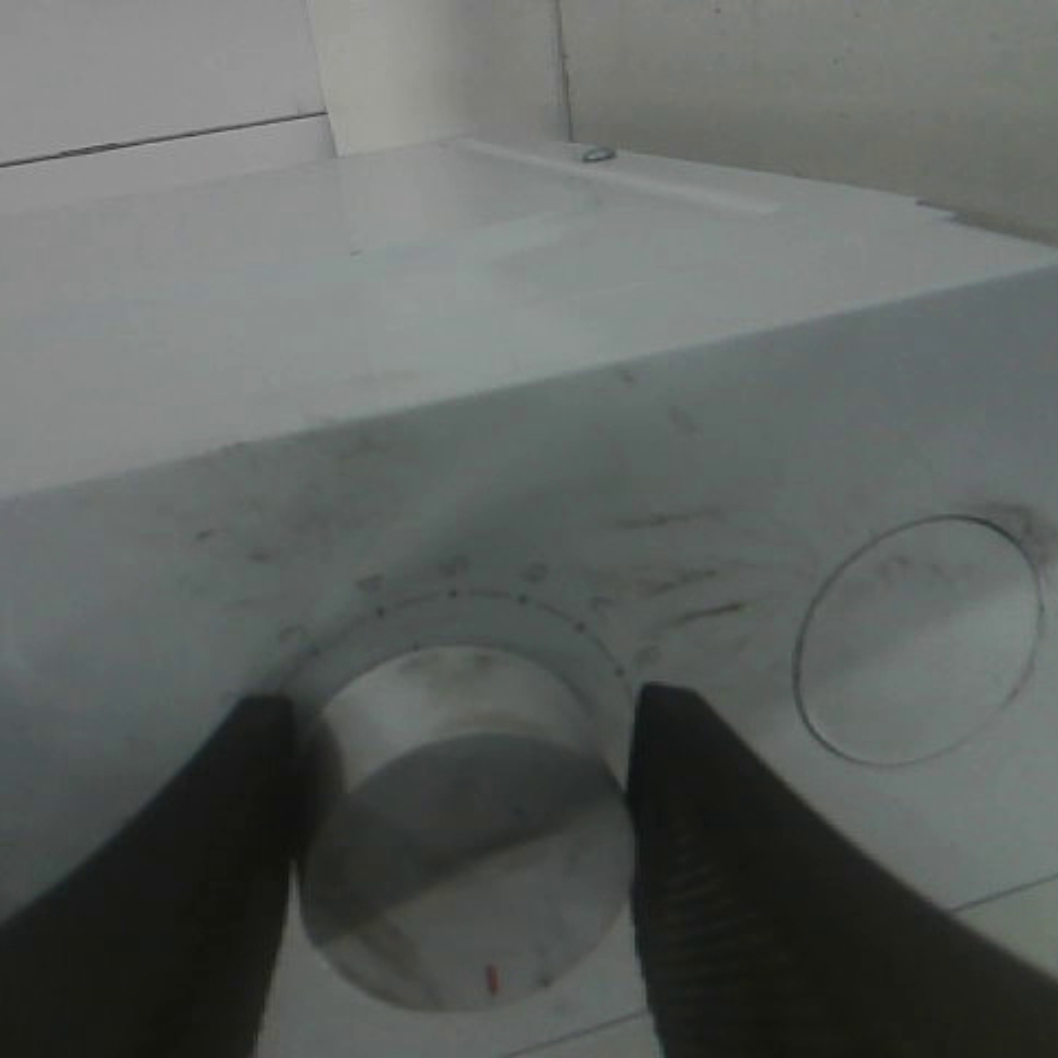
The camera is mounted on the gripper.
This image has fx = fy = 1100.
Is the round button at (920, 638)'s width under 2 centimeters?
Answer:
No
